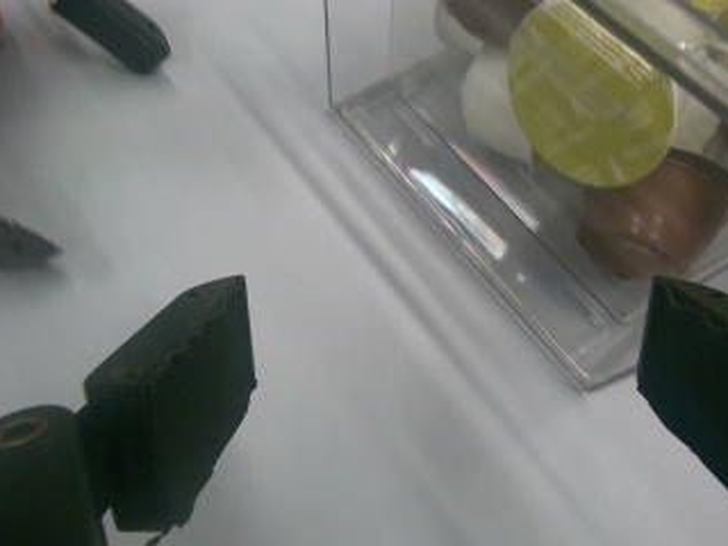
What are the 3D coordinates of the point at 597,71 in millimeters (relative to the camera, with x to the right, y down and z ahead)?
(61, -53, 124)

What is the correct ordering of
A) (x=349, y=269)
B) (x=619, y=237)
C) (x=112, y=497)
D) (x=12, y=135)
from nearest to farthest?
(x=112, y=497) → (x=619, y=237) → (x=349, y=269) → (x=12, y=135)

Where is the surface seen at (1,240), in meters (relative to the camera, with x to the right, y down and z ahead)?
(-0.109, -0.010, 0.157)

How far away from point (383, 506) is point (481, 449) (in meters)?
0.036

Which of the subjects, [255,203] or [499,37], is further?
[255,203]

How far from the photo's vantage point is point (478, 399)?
165 mm

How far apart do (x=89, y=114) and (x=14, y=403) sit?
0.118 m

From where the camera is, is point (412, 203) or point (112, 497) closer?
point (112, 497)

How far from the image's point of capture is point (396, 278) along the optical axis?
18.3 cm

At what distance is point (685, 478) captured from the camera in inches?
6.11

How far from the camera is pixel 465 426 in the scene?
0.161 metres

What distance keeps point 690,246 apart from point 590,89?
0.056 meters

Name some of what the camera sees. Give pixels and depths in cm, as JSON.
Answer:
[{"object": "brown capsule", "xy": [649, 214], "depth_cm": 14.2}, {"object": "box wall", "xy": [467, 214], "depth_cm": 19.5}, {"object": "yellow-green lid", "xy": [590, 96], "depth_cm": 13.0}]

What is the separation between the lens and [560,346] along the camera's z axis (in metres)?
0.172

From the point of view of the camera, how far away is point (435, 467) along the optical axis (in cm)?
15.6

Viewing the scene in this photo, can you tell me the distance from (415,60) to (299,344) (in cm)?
12.8

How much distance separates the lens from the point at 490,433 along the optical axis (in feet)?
0.527

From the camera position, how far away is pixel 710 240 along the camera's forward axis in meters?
0.139
